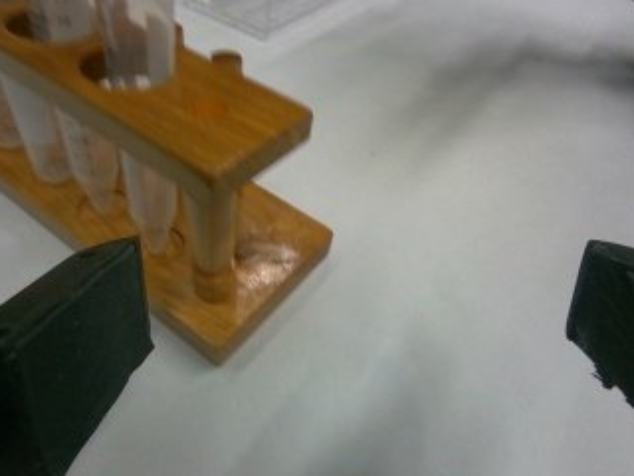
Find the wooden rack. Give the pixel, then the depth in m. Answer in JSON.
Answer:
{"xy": [224, 127], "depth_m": 0.096}

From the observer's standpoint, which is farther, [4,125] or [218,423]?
[4,125]

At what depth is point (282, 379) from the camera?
0.485 feet

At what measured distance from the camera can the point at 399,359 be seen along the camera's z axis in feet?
0.519

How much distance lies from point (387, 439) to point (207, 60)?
0.415ft

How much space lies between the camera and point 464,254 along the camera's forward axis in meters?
0.196

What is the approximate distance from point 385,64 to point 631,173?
171 mm

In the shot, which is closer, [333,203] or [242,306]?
[242,306]

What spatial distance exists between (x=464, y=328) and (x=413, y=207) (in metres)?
0.067

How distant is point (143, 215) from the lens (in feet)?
0.458

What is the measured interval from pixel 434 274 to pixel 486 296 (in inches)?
0.91

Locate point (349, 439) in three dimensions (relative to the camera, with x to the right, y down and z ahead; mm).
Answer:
(11, 65, 138)

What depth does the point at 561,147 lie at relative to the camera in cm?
26.4

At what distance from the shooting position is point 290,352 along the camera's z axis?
0.155 m

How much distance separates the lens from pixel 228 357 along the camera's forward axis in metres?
0.151

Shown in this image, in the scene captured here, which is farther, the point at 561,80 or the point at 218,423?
the point at 561,80

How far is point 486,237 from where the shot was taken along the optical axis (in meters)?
0.206

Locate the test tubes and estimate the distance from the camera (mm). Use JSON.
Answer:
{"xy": [46, 127], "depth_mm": 151}

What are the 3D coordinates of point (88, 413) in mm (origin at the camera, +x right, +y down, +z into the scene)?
(-38, 29, 70)
